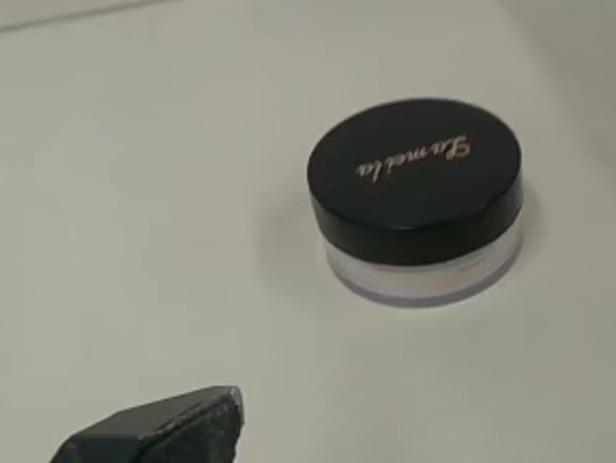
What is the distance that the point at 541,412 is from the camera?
0.177 m

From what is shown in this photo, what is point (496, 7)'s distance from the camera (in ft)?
1.040

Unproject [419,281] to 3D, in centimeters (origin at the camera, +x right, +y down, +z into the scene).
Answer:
(2.7, 1.2, 20.5)

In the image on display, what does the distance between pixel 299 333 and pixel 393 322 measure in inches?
0.94

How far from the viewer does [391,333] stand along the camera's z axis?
0.677 feet

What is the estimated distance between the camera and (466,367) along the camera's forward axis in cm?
19.2

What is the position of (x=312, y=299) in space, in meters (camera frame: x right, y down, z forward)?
(0.001, 0.018, 0.221)

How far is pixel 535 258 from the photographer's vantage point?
21.5 centimetres

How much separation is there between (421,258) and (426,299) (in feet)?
0.045

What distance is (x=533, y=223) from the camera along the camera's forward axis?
225mm

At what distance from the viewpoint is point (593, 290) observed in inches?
7.94

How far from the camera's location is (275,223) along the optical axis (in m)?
0.247

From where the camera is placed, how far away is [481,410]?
18.1 centimetres

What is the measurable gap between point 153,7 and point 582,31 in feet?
0.597

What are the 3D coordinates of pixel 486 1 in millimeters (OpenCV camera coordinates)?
(67, -87, 321)
